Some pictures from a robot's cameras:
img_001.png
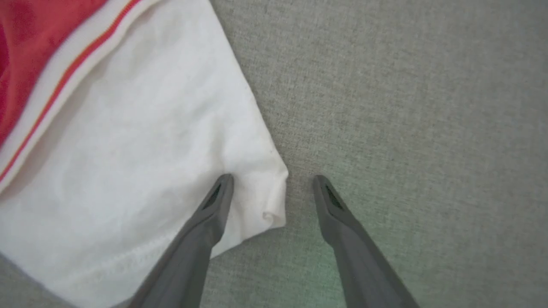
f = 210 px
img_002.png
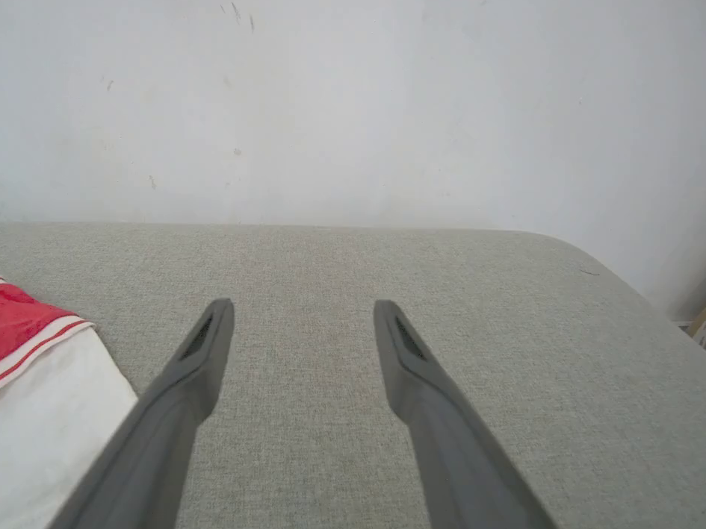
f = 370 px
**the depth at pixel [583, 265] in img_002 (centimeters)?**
Approx. 43.2 centimeters

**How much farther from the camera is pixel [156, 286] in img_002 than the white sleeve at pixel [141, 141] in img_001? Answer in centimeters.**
18.6 centimeters

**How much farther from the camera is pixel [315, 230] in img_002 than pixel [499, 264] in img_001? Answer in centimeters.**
31.3 centimeters

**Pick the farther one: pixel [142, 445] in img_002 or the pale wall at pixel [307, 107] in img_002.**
The pale wall at pixel [307, 107] in img_002

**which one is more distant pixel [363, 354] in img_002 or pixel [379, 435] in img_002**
Pixel [363, 354] in img_002

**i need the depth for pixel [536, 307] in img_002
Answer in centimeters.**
Approx. 34.1 centimeters

